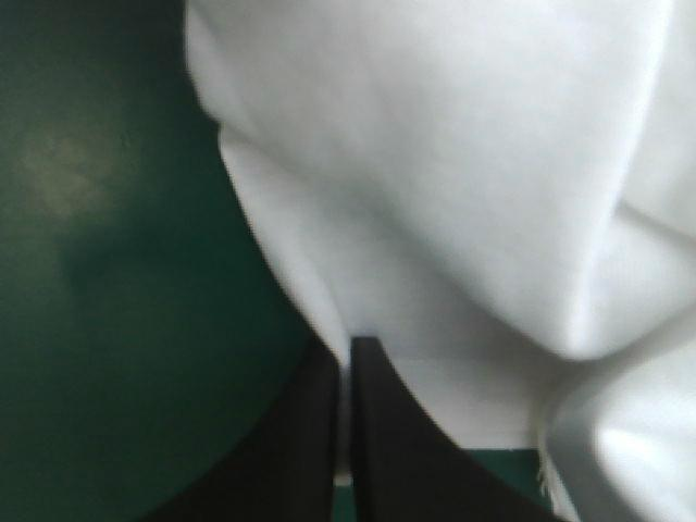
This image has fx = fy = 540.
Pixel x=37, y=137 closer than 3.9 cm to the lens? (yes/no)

no

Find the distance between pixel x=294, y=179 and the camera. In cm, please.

10.4 cm

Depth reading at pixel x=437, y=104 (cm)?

9.7 cm

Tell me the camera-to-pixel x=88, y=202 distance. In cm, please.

9.7 cm

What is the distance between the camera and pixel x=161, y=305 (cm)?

10.7 cm

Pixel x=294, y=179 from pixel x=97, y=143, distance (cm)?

3.5 cm

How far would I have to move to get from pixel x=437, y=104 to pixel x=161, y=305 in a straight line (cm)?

6.5 cm

